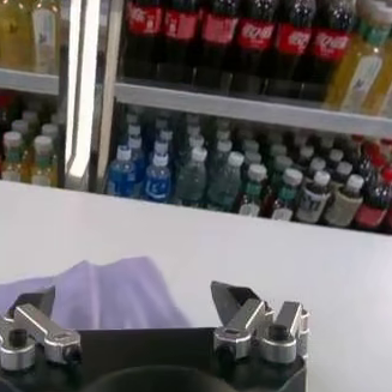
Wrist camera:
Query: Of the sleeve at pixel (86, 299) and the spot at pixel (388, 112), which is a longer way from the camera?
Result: spot at pixel (388, 112)
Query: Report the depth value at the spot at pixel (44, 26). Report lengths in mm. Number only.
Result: 729
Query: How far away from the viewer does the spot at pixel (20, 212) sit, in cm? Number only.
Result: 27.7
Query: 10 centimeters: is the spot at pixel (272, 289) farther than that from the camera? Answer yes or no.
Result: Yes.
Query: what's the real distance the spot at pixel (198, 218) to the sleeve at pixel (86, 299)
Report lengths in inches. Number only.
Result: 4.8
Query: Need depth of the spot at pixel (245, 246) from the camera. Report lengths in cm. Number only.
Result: 30.2
